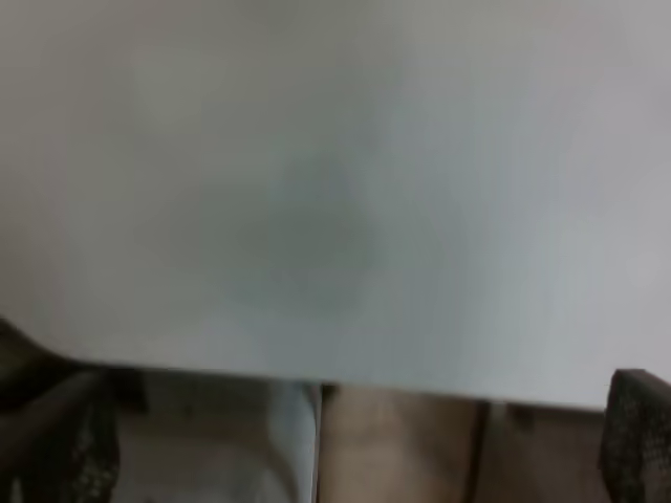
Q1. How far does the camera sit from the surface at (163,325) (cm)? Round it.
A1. About 28 cm.

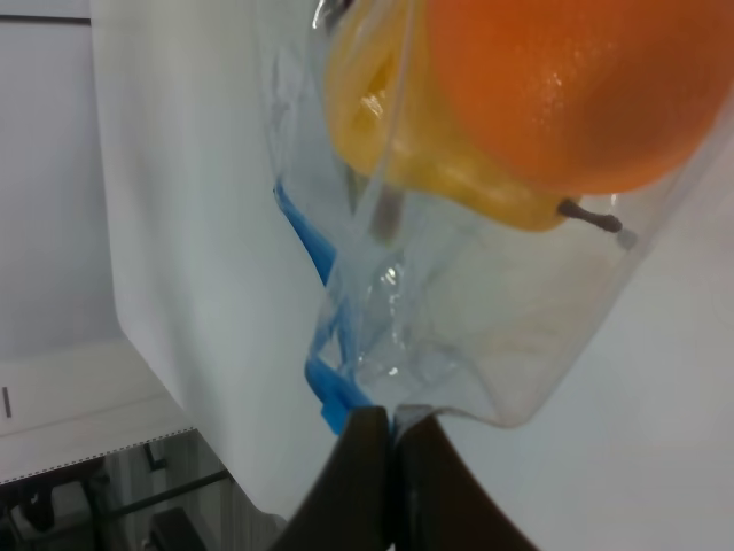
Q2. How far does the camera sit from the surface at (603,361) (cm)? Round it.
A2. About 24 cm.

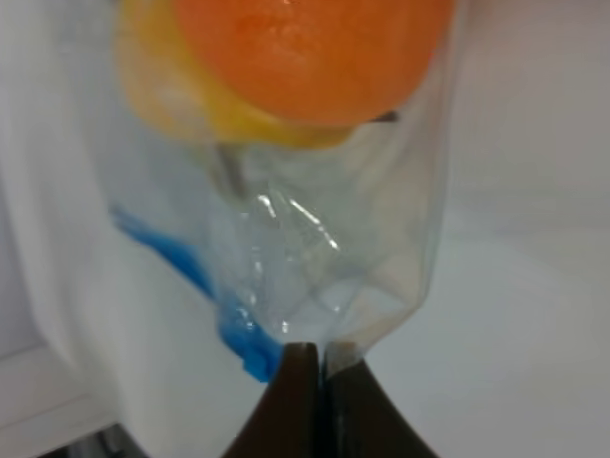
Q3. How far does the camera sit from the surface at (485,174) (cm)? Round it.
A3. About 20 cm.

